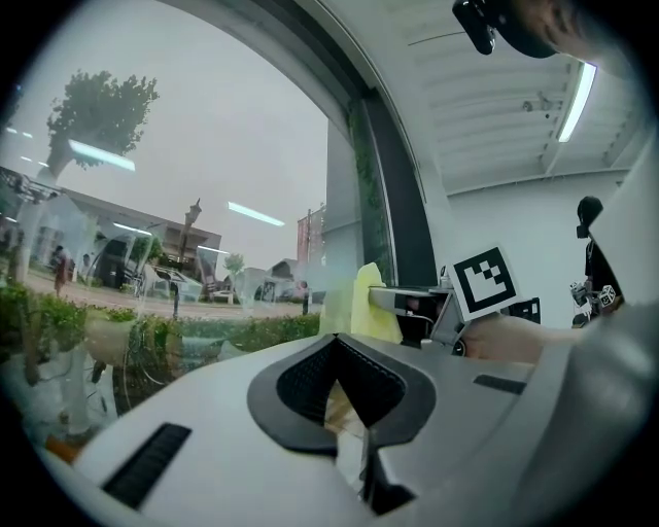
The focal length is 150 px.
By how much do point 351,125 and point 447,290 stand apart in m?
1.065

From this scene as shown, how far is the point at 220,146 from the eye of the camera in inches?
12.60

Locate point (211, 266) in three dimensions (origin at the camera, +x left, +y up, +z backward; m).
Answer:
(0.280, -0.014, -0.310)

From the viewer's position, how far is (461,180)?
1746 mm

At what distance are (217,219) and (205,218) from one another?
0.030 metres

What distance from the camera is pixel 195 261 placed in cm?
28.5

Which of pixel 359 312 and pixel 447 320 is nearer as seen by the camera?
pixel 447 320

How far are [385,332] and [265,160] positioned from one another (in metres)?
0.559

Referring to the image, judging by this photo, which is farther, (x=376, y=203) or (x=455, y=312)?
(x=376, y=203)

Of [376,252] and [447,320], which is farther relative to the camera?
[376,252]

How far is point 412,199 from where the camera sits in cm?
52.3

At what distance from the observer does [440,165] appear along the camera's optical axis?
1496 mm

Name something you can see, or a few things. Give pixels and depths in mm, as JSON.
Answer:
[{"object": "cloth", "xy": [367, 303], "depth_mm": 229}]

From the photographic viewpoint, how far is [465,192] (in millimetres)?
1838

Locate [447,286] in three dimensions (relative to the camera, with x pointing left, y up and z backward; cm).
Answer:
(-12.5, -2.9, -14.3)

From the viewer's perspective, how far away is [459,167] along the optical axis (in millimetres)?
1576

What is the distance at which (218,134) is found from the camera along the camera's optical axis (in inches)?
12.36

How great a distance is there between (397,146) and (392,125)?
18.2 cm
